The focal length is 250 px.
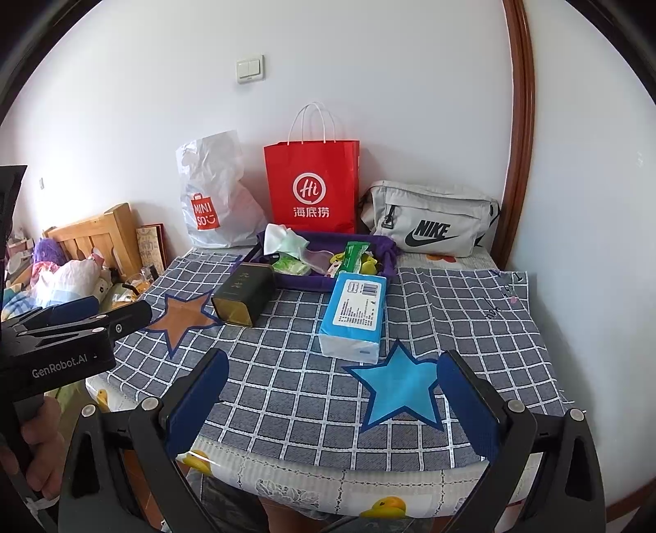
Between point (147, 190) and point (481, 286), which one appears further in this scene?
point (147, 190)

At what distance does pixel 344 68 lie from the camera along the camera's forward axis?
0.515m

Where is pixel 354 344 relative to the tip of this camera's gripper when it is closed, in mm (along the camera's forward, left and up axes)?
(223, -30, -56)

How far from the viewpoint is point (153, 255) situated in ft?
2.877

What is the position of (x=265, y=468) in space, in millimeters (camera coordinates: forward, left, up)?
(238, 83, -232)

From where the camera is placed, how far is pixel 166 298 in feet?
1.622

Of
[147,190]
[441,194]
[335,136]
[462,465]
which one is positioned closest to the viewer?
[462,465]

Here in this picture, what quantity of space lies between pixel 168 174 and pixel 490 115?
1.102 metres

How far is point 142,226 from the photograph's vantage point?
33.68 inches

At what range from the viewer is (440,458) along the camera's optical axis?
238 mm

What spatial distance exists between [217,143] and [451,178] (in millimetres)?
653

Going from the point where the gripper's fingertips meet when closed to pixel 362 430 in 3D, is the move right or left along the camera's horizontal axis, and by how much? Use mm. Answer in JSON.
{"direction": "right", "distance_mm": 36}

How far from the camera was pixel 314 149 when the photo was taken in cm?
55.4

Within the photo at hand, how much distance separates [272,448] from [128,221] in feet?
3.496

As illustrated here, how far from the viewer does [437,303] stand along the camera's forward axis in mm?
478

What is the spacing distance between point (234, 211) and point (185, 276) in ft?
0.699

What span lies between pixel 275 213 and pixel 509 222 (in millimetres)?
727

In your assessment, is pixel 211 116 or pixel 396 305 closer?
pixel 396 305

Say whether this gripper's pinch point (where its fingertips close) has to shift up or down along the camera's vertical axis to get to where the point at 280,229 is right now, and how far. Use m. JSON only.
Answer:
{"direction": "up", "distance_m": 0.155}

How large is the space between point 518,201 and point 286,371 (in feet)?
2.574

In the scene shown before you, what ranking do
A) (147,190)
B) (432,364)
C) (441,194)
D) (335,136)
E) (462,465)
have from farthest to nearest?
(147,190)
(335,136)
(441,194)
(432,364)
(462,465)

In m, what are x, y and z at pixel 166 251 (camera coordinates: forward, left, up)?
(0.917, 0.722, 0.121)

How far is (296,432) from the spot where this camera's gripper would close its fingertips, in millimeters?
227

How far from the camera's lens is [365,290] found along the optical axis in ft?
1.407

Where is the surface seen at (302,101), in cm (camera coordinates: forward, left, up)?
(58.1, 8.7, 50.2)

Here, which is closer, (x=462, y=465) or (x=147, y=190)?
(x=462, y=465)

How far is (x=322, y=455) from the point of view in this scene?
253 millimetres
